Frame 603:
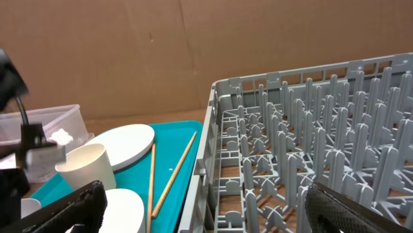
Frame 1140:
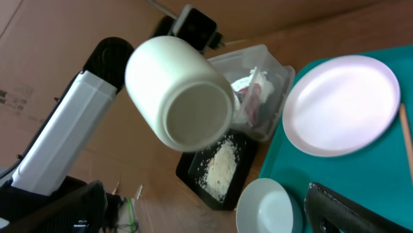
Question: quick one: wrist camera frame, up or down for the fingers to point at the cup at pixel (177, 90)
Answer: Up.

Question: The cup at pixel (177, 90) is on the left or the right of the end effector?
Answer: Left.

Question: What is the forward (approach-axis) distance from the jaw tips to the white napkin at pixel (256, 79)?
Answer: 34.6 centimeters.

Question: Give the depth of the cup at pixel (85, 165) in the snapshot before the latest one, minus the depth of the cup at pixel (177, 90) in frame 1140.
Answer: 19.4 centimeters.

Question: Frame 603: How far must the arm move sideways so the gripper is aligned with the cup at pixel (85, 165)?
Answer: Left: 18.1 centimeters.

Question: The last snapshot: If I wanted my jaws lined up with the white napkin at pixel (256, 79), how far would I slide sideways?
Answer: Right: 10.4 centimeters.

